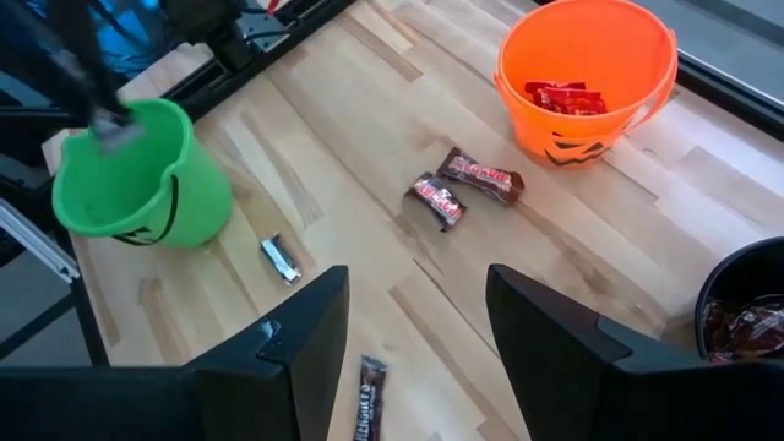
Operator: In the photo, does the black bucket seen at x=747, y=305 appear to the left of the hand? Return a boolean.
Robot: false
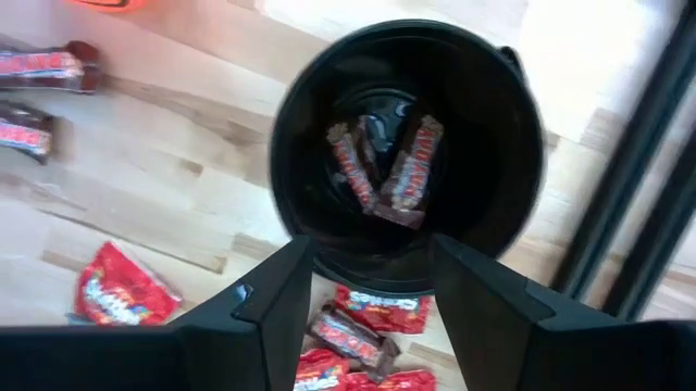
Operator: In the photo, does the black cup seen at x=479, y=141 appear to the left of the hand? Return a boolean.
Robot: false
